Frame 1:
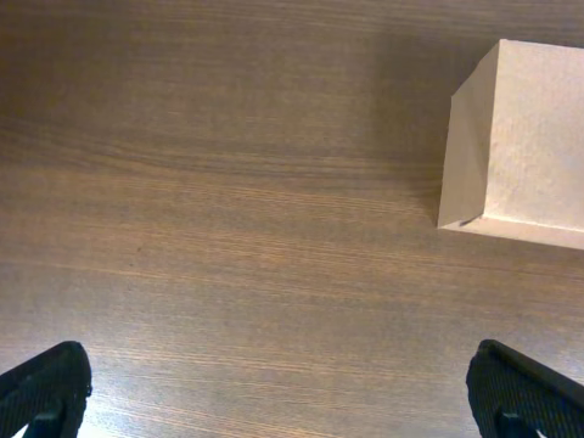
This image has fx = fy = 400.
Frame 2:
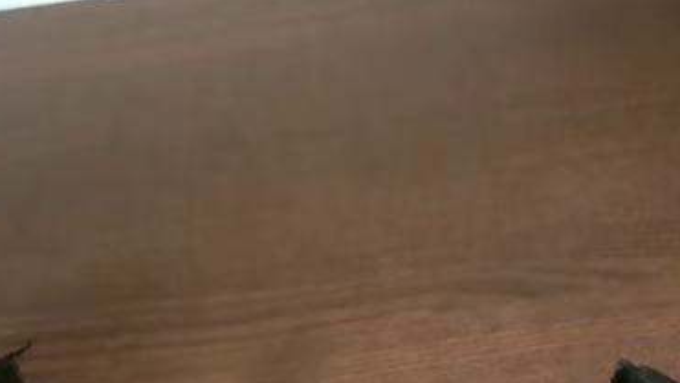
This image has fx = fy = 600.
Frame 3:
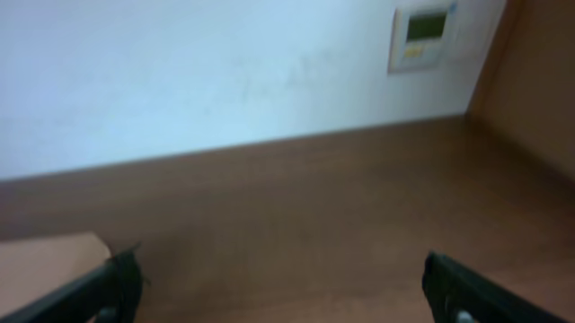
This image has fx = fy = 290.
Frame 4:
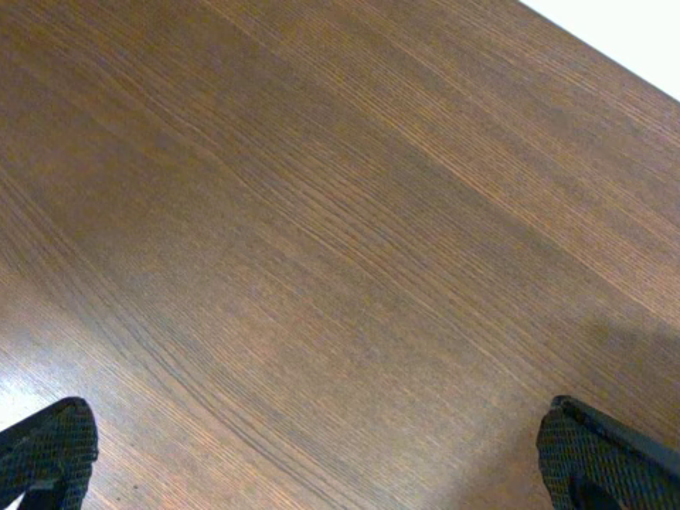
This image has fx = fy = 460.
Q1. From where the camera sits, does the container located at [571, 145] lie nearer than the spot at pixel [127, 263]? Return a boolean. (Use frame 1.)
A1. True

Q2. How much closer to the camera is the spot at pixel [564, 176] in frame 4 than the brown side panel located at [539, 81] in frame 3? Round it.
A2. 19 cm

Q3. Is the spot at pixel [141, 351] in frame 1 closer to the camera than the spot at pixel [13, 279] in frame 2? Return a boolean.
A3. False

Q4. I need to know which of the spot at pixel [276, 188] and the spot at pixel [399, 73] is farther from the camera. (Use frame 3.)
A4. The spot at pixel [399, 73]

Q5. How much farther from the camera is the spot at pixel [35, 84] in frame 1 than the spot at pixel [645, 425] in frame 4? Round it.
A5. 6 cm

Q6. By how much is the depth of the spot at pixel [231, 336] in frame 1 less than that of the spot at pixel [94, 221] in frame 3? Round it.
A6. 15 cm

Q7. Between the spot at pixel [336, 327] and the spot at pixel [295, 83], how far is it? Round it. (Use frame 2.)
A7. About 21 cm

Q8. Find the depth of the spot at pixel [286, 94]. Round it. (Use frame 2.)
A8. About 43 cm

